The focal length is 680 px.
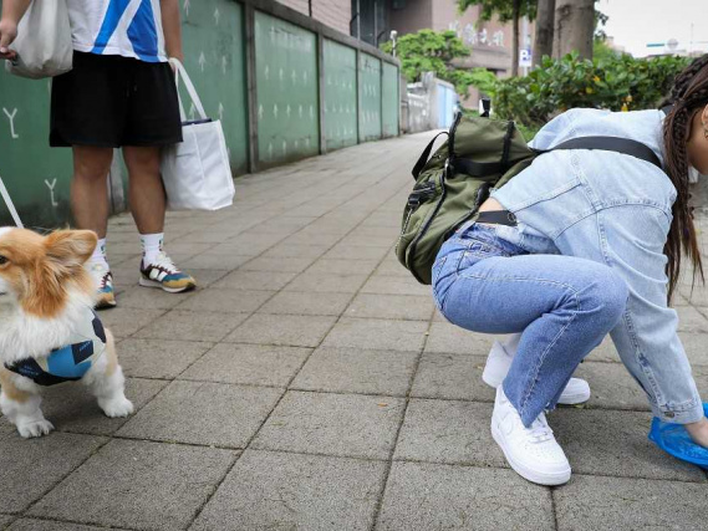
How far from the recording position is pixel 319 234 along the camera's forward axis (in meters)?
5.77

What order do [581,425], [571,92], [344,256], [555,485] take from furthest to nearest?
[571,92] → [344,256] → [581,425] → [555,485]

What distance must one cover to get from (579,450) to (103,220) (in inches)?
110

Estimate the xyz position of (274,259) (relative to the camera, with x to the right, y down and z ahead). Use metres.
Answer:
(-0.56, -0.04, 4.82)

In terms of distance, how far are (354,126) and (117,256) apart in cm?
1227

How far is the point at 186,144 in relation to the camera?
12.6ft

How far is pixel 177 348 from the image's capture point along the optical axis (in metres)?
3.03

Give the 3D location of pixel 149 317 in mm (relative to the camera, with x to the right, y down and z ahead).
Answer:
(-1032, 265, 3474)

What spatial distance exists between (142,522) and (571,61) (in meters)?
5.94

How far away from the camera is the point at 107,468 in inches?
80.2

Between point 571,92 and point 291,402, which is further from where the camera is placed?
point 571,92

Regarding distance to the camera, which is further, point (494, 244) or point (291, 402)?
point (291, 402)

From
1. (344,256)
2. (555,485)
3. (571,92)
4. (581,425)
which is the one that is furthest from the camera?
(571,92)

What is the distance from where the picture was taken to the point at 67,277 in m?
2.16

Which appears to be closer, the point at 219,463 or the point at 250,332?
the point at 219,463

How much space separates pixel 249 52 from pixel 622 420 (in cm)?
868

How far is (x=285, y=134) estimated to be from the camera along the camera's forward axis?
11.6 meters

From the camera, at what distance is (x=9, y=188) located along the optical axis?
524 centimetres

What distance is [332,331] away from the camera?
326 centimetres

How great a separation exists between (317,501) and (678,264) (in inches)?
50.2

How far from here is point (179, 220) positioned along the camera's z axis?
6.46 metres

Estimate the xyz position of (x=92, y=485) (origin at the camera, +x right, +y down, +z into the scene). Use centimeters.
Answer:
(-74, 62, 194)

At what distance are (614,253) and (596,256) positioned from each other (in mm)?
49
